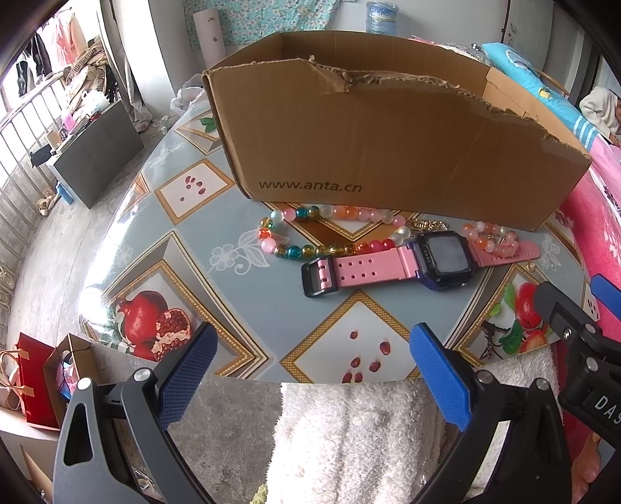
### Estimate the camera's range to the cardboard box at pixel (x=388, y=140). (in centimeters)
12.8 centimetres

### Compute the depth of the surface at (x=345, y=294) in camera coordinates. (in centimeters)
15.0 centimetres

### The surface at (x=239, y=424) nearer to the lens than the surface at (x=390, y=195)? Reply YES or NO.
NO

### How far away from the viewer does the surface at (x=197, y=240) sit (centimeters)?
17.4 centimetres

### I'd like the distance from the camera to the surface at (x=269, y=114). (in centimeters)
11.6 centimetres

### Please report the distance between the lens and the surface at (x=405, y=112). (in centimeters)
10.8 centimetres

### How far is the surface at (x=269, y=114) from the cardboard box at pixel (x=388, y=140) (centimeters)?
7.3 centimetres

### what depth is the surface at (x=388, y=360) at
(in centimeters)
12.8 centimetres

